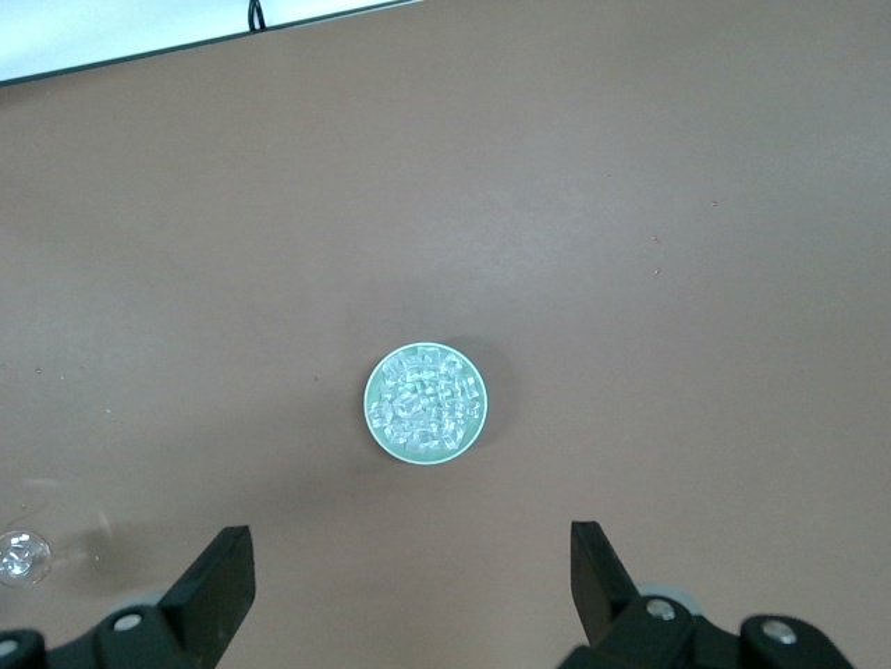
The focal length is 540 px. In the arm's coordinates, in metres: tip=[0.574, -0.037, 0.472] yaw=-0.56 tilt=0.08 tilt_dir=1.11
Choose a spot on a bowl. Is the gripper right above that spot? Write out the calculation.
Bowl: pixel (375, 417)
Going straight down, the gripper lands at: (438, 376)
Error right in the picture ≈ -0.071 m
Error up in the picture ≈ -0.045 m
Picture right, in the arm's axes = (cos(yaw), sin(yaw)) = (cos(-0.56), sin(-0.56)) = (0.847, -0.531)
Picture up, in the arm's axes = (-sin(yaw), cos(yaw)) = (0.531, 0.847)
Move = error right × picture right + error up × picture up = -0.071 × (0.847, -0.531) + (-0.045) × (0.531, 0.847) = (-0.084, 0.000) m
New position = tip + move = (0.574, -0.037) + (-0.084, 0.000) = (0.490, -0.037) m
Length of the move = √((-0.084)² + 0.000²) = 0.084 m
Lined up (within 0.02 m)? 0.084 ≥ 0.02, so no
